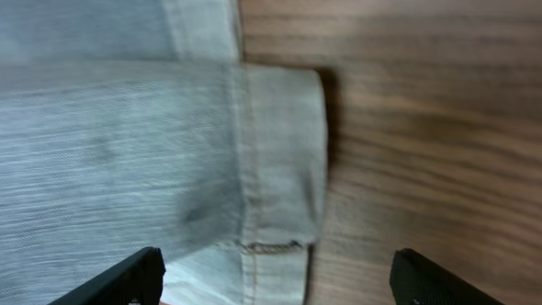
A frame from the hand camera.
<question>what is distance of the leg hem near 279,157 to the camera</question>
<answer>The camera is 15.3 cm from the leg hem near 279,157.</answer>
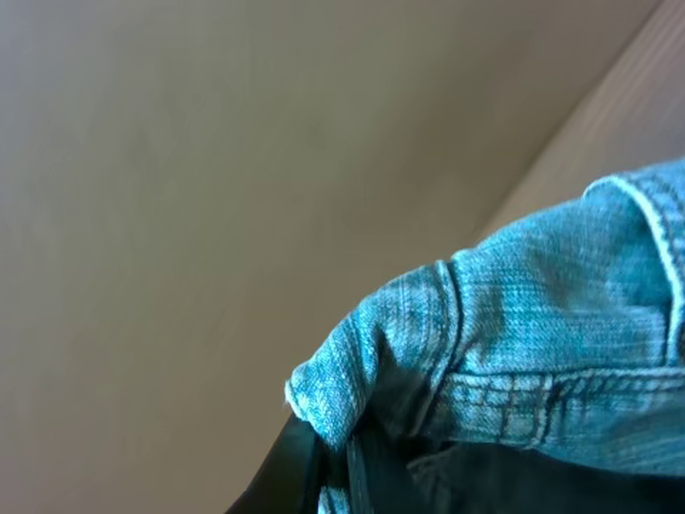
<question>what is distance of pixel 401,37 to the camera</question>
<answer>The camera is 40.6 cm from pixel 401,37.</answer>
